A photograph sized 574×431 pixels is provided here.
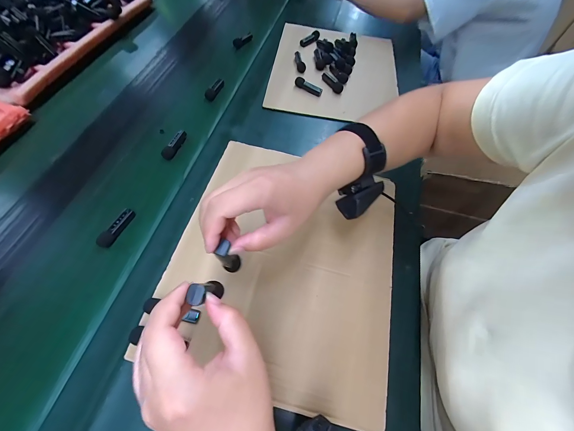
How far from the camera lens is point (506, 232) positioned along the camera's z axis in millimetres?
224

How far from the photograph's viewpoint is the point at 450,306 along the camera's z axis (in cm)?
27.7

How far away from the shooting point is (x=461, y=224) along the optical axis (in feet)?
2.31

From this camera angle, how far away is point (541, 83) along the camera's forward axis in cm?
21.1

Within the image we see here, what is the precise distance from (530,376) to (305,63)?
25.45 inches

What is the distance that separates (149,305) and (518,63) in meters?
0.46

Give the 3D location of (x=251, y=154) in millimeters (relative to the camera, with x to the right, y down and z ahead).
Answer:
(-62, -106, 437)

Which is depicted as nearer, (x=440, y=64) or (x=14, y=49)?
(x=14, y=49)

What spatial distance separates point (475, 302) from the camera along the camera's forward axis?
0.797ft

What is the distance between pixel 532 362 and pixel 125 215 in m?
0.49

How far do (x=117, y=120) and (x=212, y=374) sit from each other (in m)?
0.74

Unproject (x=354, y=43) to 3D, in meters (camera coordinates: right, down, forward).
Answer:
(0.172, -0.438, 0.641)

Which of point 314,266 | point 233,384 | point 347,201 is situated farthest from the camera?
point 314,266

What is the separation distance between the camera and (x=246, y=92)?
1.824 feet

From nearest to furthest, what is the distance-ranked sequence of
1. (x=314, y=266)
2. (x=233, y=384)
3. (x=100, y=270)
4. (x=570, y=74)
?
(x=233, y=384) < (x=570, y=74) < (x=314, y=266) < (x=100, y=270)

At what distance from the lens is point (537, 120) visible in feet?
0.70

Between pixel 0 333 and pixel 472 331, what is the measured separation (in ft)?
2.29

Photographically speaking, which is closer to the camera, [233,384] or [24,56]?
[233,384]

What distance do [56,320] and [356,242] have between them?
0.46m

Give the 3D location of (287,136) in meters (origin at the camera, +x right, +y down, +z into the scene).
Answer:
(0.001, -0.160, 0.509)

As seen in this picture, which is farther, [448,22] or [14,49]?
[448,22]

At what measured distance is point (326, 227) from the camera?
37.4cm

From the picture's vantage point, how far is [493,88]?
0.792ft
